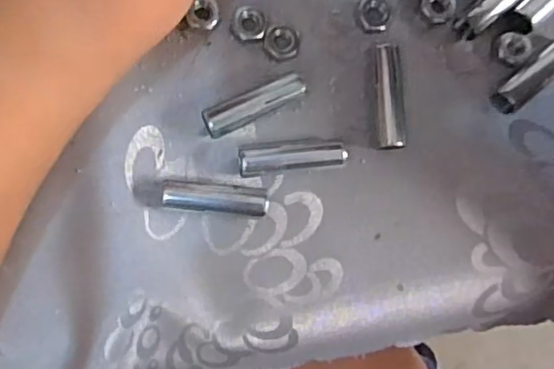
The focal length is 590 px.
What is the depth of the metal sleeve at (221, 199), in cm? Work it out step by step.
Endpoints: (160, 193), (269, 203)
True size ~ 4.0 cm
Size in the image = sqrt((269 - 160)**2 + (203 - 193)**2) = 109 px
Distance = focal length * true size / size in the image = 590 * 4.0 / 109 = 21.7 cm
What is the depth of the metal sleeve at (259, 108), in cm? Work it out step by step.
Endpoints: (204, 126), (305, 84)
True size ~ 4.1 cm
Size in the image = sqrt((305 - 204)**2 + (126 - 84)**2) = 109 px
Distance = focal length * true size / size in the image = 590 * 4.1 / 109 = 22.2 cm
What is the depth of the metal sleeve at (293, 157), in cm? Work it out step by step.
Endpoints: (238, 163), (348, 152)
True size ~ 4.1 cm
Size in the image = sqrt((348 - 238)**2 + (163 - 152)**2) = 111 px
Distance = focal length * true size / size in the image = 590 * 4.1 / 111 = 21.8 cm
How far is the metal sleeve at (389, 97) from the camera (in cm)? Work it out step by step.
Endpoints: (388, 43), (390, 150)
True size ~ 4.1 cm
Size in the image = sqrt((390 - 388)**2 + (150 - 43)**2) = 107 px
Distance = focal length * true size / size in the image = 590 * 4.1 / 107 = 22.6 cm
